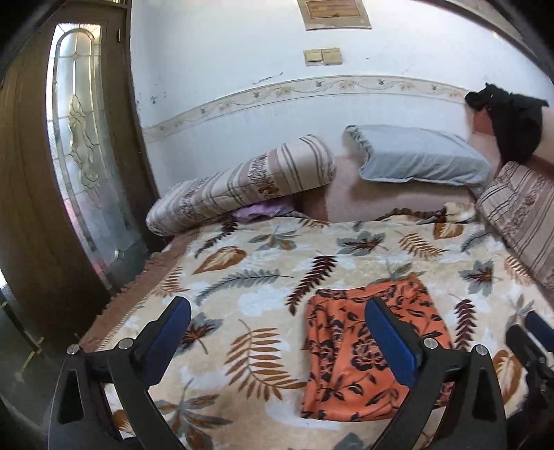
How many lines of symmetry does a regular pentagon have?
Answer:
A regular pentagon has five lines of symmetry.
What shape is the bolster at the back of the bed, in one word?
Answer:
Cylindrical
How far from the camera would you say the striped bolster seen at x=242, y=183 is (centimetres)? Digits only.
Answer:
63.4
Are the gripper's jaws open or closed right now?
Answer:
The gripper is open, with a wide gap between its black fingers.
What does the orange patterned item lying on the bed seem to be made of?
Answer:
Printed fabric
